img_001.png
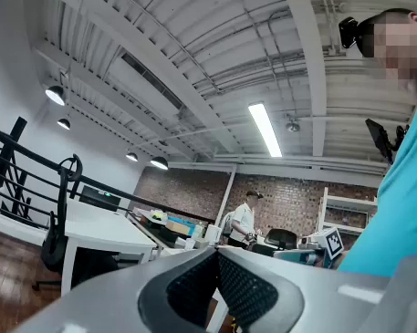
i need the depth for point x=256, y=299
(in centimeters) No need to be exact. 5
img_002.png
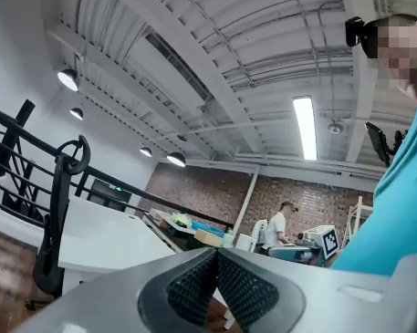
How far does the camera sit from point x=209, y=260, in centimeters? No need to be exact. 9
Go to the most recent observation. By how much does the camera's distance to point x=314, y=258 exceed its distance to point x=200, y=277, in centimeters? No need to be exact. 13
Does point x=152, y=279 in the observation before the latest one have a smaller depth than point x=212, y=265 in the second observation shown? Yes.
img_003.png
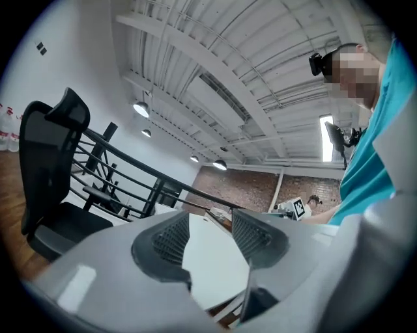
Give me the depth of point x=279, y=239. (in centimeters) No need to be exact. 5
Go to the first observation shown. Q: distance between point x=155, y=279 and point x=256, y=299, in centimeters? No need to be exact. 6
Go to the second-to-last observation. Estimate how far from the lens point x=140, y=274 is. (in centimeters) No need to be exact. 6
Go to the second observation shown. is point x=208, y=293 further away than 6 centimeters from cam Yes.
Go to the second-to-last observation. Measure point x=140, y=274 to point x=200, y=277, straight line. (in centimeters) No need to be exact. 4
